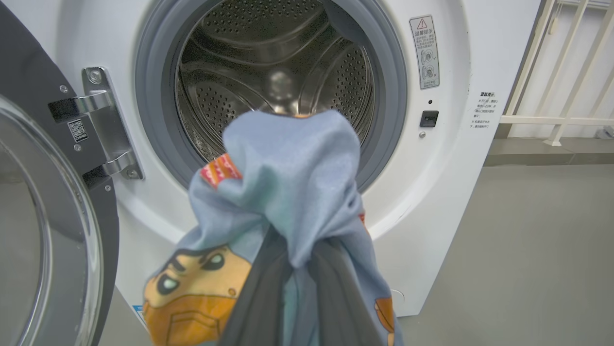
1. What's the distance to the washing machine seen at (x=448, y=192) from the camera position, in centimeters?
That's 35.2 cm.
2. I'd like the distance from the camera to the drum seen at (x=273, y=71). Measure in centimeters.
The drum seen at (x=273, y=71) sits about 54.8 cm away.
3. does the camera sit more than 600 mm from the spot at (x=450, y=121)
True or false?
false
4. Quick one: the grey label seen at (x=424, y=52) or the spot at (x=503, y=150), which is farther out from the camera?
The spot at (x=503, y=150) is further.
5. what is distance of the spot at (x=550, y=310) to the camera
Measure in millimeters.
Approximately 536 mm.
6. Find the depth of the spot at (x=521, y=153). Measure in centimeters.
Roughly 116.7 cm from the viewpoint.
